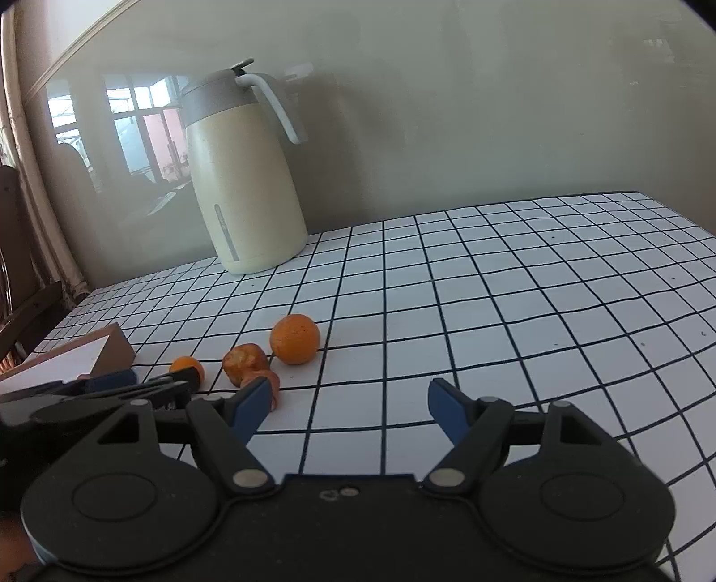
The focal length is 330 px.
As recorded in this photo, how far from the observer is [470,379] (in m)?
0.199

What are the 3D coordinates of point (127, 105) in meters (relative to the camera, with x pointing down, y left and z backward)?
(-0.362, 0.406, -0.426)

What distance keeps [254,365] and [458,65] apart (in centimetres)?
47.0

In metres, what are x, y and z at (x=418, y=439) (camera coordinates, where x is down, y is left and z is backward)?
(0.075, -0.038, -0.172)

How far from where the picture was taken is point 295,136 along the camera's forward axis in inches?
13.66

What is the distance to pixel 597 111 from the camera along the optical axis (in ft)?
1.190

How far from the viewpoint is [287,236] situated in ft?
1.382

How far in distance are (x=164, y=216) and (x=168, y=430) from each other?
58.3 centimetres

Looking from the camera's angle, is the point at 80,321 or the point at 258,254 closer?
the point at 258,254

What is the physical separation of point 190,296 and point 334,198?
258 millimetres

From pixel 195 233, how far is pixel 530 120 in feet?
1.951

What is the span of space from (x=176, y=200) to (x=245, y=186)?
0.243 m

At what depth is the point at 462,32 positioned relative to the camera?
34.2cm

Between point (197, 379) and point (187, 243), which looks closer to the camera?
point (197, 379)

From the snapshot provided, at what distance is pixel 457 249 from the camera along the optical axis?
0.353 m

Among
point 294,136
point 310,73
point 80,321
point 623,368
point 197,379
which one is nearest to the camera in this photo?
point 623,368

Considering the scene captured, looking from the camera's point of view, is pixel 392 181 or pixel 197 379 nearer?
pixel 197 379

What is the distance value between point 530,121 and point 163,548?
1.863 ft

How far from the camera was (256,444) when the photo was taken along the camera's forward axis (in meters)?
0.193

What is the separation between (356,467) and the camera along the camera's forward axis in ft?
0.547

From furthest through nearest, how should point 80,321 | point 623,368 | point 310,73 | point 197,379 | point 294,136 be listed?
point 80,321, point 310,73, point 294,136, point 197,379, point 623,368

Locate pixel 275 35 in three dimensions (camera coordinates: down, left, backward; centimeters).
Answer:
(-40.0, 11.1, -36.9)

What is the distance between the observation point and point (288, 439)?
192 mm
